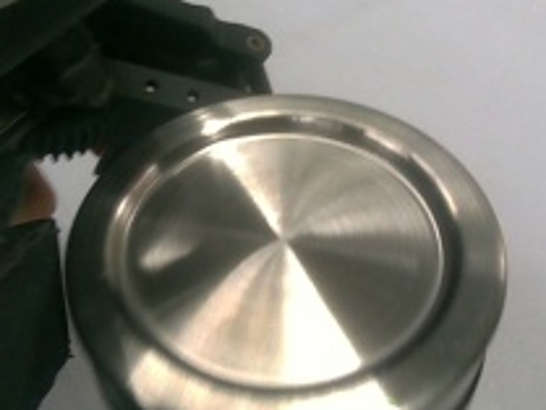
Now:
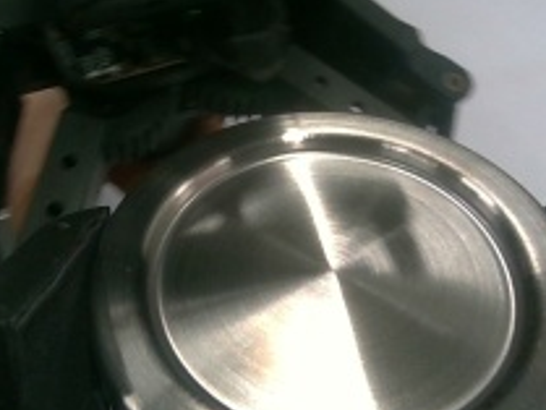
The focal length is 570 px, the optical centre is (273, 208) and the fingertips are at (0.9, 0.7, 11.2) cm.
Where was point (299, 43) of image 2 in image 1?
[112, 56]
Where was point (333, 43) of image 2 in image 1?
[141, 44]
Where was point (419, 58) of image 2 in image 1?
[220, 32]
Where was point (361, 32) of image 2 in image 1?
[165, 26]
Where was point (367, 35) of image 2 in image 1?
[170, 27]
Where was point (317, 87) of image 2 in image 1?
[150, 91]
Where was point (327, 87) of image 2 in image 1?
[158, 87]
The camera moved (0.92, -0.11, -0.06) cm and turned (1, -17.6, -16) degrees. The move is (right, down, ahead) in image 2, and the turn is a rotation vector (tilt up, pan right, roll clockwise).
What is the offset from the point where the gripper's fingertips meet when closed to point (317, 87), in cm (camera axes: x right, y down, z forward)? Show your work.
Same point in image 1: (150, 91)
Lens distortion: small
With the camera's turn undone = (150, 91) rotated by (-1, 17.6, 16) degrees = (360, 98)
Disparity in x = 360 - 317 = 43 px
Pixels from centre = 360 - 273 = 87 px
Depth = (focal length * move right - pixels from centre * move ahead) / disparity = (570 * 0.92 - 87 * (-0.06)) / 43 = (524.4 - (-5.22)) / 43 = 529.62 / 43 = 12.3 cm
Right of the camera = (x - centre x) * depth / focal length = (317 - 273) * 12.3 / 570 = 0.9 cm
Down from the camera = (y - centre y) * depth / focal length = (87 - 208) * 12.3 / 570 = -2.6 cm
From the fingertips = (right, down, depth) - fingertips = (0.9, -2.6, 12.3) - (0.9, 0.7, 11.2) = (0.0, -3.3, 1.1) cm
Between the fingers? no
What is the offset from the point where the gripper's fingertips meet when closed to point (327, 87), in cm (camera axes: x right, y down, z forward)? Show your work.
Same point in image 1: (158, 87)
Lens distortion: small
With the camera's turn undone = (158, 87) rotated by (-1, 17.6, 16) degrees = (369, 96)
Disparity in x = 369 - 327 = 42 px
Pixels from centre = 369 - 273 = 96 px
Depth = (focal length * move right - pixels from centre * move ahead) / disparity = (570 * 0.92 - 96 * (-0.06)) / 42 = (524.4 - (-5.76)) / 42 = 530.16 / 42 = 12.6 cm
Right of the camera = (x - centre x) * depth / focal length = (327 - 273) * 12.6 / 570 = 1.2 cm
Down from the camera = (y - centre y) * depth / focal length = (87 - 208) * 12.6 / 570 = -2.7 cm
From the fingertips = (right, down, depth) - fingertips = (1.2, -2.7, 12.6) - (0.9, 0.7, 11.2) = (0.3, -3.4, 1.4) cm
Between the fingers? no
